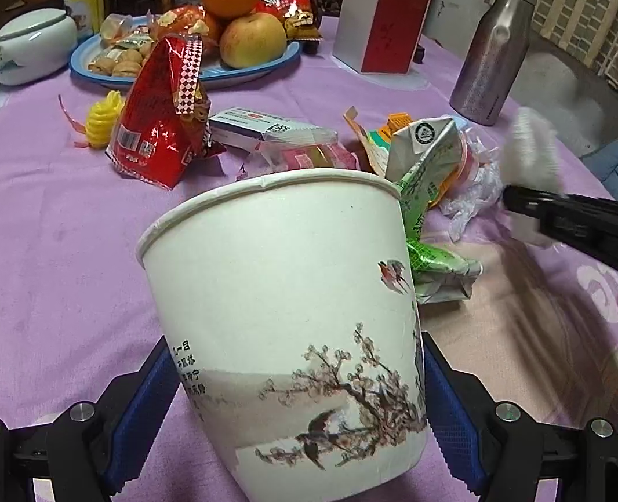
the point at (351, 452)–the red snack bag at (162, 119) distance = 22cm
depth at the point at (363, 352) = 8cm
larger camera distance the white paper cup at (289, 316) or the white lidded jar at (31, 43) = the white lidded jar
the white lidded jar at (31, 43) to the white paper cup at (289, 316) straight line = 49cm
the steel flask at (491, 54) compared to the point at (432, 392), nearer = the point at (432, 392)
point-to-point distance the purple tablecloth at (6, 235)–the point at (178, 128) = 15cm
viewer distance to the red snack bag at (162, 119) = 21cm
